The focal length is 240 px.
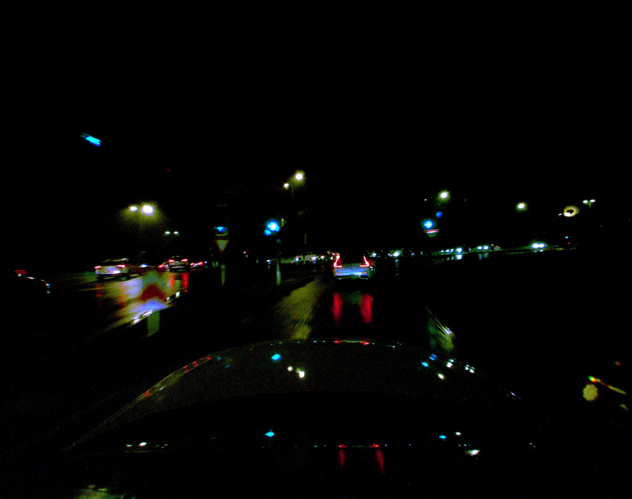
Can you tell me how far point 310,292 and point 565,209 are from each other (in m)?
25.7

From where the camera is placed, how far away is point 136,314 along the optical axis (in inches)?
246

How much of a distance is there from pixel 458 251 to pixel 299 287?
44835 mm

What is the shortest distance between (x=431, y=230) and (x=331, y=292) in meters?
6.75

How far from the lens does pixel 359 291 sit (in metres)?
8.75

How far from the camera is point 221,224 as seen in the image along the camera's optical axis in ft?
103

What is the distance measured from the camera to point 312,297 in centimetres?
789

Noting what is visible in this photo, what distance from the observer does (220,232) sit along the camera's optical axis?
1235 inches

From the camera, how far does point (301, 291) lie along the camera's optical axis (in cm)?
913

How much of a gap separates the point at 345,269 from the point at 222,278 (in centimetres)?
875

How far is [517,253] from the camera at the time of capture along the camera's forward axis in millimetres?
22134

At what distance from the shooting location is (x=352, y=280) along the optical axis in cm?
1011

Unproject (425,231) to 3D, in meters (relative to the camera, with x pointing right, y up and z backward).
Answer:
(5.43, 0.87, -12.18)

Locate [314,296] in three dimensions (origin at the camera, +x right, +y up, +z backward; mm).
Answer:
(-209, -1614, -8063)

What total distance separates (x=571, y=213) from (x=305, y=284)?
2479 cm

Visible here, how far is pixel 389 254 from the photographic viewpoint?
120 ft

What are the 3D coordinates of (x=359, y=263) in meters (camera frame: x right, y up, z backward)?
(1.65, -0.64, -10.04)
